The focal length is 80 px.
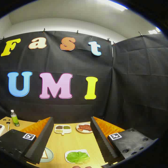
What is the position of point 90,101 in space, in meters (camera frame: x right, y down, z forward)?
(0.083, 0.237, 0.896)

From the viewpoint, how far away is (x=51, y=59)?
2.425 feet

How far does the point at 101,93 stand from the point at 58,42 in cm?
91.6

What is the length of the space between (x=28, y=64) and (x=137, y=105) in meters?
1.318

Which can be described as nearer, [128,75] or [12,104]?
[12,104]

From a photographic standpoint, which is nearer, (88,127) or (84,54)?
(88,127)

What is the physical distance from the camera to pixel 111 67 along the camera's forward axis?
1045mm

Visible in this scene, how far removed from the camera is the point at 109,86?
1.017 m

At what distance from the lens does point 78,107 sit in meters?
0.835

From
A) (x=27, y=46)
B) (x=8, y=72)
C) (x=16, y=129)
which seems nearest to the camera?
(x=16, y=129)

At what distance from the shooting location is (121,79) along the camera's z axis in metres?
0.954

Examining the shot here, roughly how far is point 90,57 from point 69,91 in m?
0.537

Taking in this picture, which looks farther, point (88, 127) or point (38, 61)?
point (38, 61)

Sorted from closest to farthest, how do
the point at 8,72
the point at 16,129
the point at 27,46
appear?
1. the point at 16,129
2. the point at 8,72
3. the point at 27,46

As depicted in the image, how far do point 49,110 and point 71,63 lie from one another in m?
0.656

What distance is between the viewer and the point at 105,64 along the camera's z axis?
1002mm

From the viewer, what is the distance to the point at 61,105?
0.767 metres

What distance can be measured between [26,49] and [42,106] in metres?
0.793

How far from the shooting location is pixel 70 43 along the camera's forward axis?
0.822 m

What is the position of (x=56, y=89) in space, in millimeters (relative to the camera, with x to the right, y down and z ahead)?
(-281, 64, 751)

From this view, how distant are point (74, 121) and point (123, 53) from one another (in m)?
1.236

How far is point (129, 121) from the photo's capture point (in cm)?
70.5

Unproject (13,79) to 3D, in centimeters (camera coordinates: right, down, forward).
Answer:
(-76.5, -6.5, 58.0)
